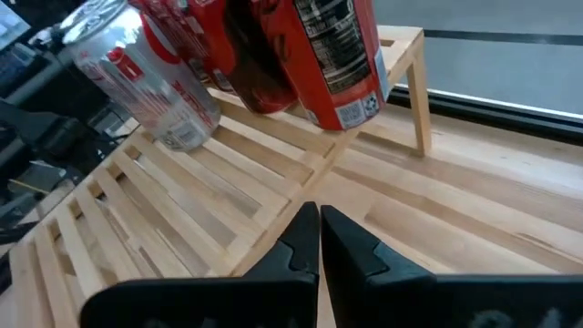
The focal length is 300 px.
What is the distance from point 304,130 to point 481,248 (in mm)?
212

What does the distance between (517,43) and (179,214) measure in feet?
6.204

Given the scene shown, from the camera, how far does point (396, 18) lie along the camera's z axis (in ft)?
6.692

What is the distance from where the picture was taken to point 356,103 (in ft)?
0.640

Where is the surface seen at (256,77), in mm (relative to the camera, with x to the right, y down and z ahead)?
(-32, -67, 229)

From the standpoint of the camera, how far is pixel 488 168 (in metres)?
0.330

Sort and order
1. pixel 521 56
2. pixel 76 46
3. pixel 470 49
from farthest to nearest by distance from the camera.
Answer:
pixel 470 49, pixel 521 56, pixel 76 46

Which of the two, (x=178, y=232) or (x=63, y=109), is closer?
(x=178, y=232)

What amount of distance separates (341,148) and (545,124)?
26.1 centimetres

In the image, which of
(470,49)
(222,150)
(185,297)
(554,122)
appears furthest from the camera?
(470,49)

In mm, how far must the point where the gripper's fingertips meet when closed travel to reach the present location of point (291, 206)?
100

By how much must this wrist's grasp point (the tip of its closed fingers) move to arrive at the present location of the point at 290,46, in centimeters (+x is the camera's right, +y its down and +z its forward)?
(-1.5, -8.7, 6.1)

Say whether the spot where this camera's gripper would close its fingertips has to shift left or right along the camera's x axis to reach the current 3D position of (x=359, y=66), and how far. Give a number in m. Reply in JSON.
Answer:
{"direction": "right", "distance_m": 0.027}

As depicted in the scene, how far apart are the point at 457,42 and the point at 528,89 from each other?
518mm

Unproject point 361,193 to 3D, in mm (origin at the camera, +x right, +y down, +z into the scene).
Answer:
(82, 38, 376)

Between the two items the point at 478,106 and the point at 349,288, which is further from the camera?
the point at 478,106

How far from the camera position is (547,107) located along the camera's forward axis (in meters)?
1.251

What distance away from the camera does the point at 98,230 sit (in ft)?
0.882

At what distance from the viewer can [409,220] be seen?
331 millimetres

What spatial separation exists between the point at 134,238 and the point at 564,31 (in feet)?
6.585

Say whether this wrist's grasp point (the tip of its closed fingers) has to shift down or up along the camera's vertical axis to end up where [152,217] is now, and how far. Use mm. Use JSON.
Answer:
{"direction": "down", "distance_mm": 27}

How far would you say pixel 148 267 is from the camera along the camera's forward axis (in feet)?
0.725

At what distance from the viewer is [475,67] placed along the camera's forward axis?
1.519 m

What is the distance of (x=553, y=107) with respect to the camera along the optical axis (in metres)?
1.238

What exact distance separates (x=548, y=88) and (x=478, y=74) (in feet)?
0.985

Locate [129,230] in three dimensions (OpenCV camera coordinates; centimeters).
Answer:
(-14.6, 5.8, 25.3)

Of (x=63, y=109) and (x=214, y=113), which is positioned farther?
(x=63, y=109)
